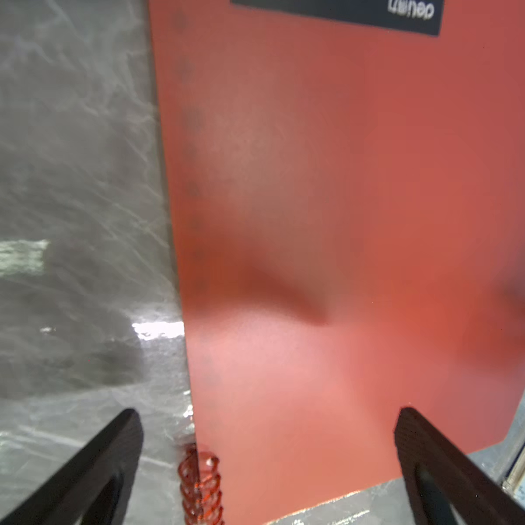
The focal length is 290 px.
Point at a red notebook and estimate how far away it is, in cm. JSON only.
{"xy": [374, 157], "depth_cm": 10.8}
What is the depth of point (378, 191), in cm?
11.3
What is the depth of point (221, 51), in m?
0.082
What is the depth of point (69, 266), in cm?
8.7
